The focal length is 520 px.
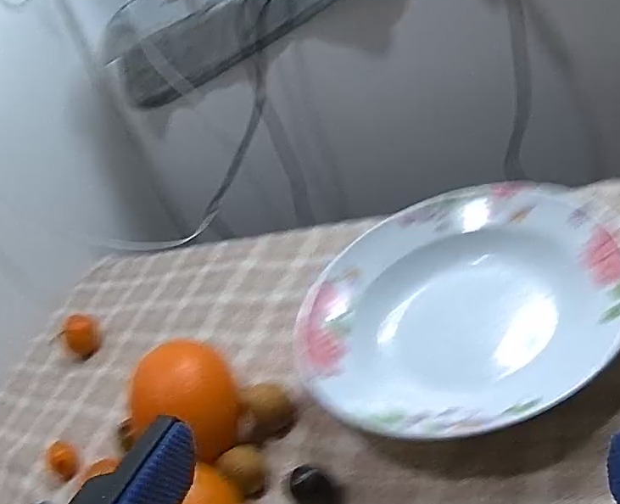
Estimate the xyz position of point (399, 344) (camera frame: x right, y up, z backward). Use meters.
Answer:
(0.049, -0.050, -0.280)

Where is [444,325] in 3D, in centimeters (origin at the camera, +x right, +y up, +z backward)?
(7.3, -4.0, -27.7)

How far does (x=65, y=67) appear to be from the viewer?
1.900 ft

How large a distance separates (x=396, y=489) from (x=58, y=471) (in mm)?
235

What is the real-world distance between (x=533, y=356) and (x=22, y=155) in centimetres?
55.2

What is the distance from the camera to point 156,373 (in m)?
0.261

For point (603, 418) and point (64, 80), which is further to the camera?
point (64, 80)

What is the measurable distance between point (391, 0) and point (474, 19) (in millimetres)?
79

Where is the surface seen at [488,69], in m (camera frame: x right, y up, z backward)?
(0.162, 0.174, -0.449)

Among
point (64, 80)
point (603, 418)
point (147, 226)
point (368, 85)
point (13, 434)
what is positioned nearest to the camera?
point (603, 418)

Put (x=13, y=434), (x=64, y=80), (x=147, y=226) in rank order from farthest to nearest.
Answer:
(x=147, y=226)
(x=64, y=80)
(x=13, y=434)

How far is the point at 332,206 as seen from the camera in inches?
24.56

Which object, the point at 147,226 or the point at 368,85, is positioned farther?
the point at 147,226

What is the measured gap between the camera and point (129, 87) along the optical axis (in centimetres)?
59.9

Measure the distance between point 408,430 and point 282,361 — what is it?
0.437ft

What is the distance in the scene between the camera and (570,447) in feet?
0.626

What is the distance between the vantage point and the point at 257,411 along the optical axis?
0.267 m

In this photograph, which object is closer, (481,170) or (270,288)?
(270,288)

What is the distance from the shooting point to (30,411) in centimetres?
40.3

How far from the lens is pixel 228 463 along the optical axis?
0.241 meters

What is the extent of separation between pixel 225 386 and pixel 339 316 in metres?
0.076

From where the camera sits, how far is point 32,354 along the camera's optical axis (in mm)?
483

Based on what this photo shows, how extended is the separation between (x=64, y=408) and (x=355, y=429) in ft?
0.861
